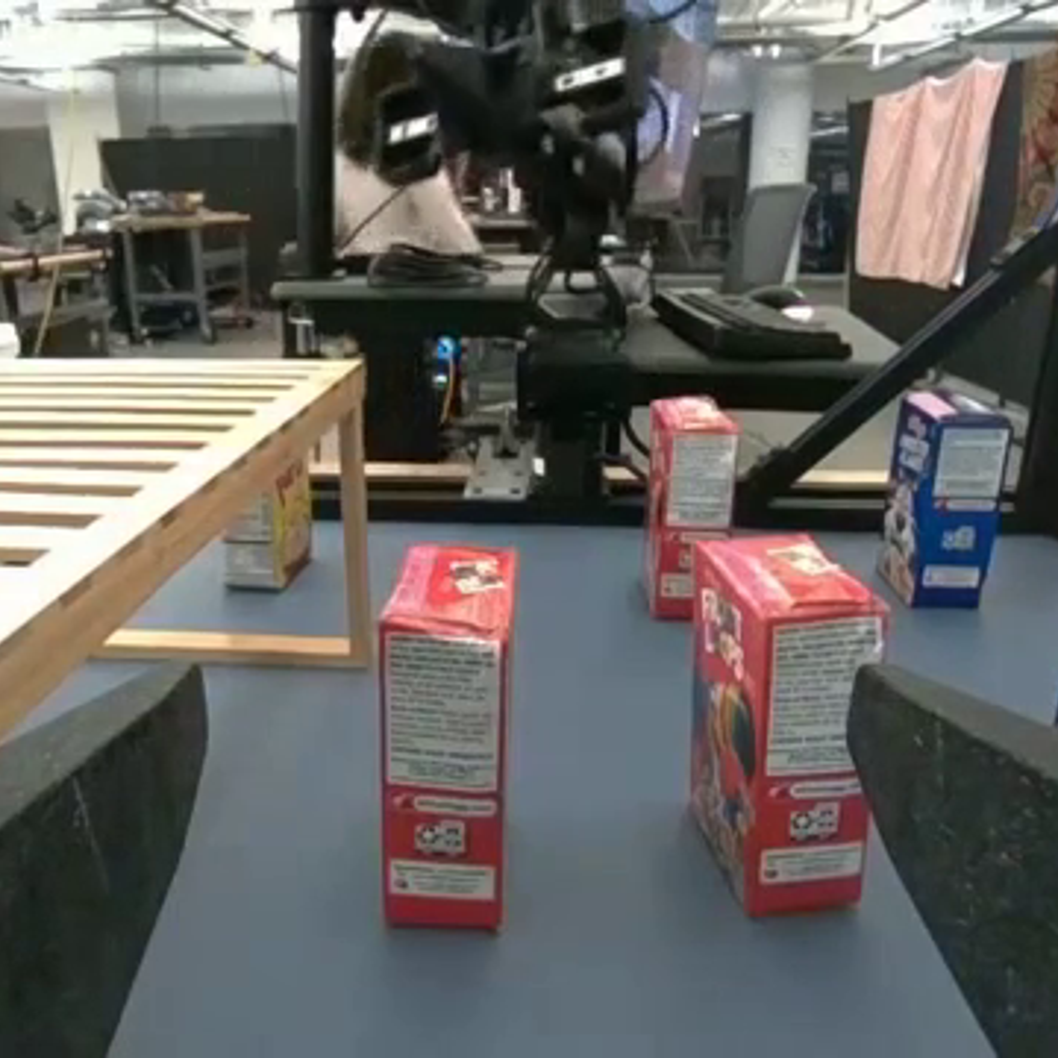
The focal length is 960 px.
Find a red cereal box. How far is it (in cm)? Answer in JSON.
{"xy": [448, 621], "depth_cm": 30.2}
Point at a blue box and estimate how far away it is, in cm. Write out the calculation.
Position in the image: (950, 430)
Endpoints: (928, 606), (958, 393)
Span in the image = sqrt((958 - 928)^2 + (606 - 393)^2) = 215 px
True span ≈ 13.1 cm
Depth = focal length * true span / span in the image = 960 * 13.1 / 215 = 58.5 cm
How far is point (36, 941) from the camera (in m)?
0.07
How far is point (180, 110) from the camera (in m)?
5.22
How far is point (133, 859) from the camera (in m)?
0.09
